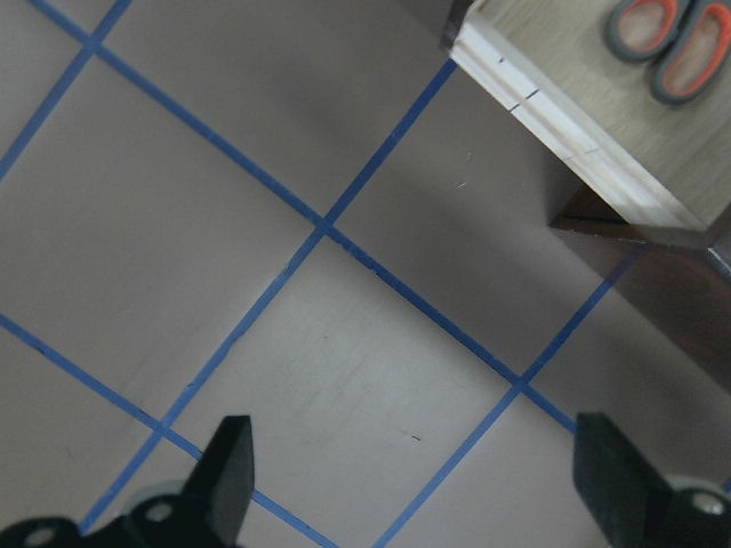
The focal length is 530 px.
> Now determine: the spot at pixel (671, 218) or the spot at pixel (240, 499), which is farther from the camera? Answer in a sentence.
That would be the spot at pixel (671, 218).
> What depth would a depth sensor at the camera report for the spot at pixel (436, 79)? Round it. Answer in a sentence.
The camera is 18 inches from the spot at pixel (436, 79).
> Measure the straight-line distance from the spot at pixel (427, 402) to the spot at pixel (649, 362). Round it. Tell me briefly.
Best guess: 8 inches.
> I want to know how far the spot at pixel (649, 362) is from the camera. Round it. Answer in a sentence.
The depth is 20 inches.
